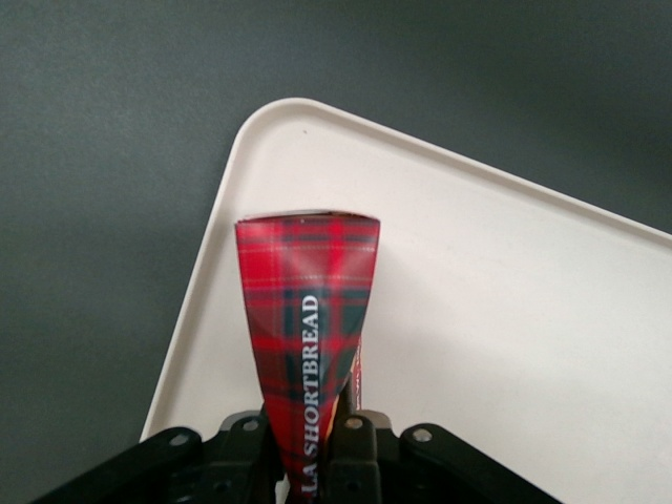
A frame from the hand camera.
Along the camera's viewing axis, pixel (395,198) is 23.2 cm out.
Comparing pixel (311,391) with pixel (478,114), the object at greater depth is pixel (478,114).
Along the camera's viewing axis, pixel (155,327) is 21.7 cm out.
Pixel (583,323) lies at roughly 25.1 cm from the camera.
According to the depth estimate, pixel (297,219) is 10.7 cm from the camera.
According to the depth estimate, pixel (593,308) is 25.2 cm from the camera.
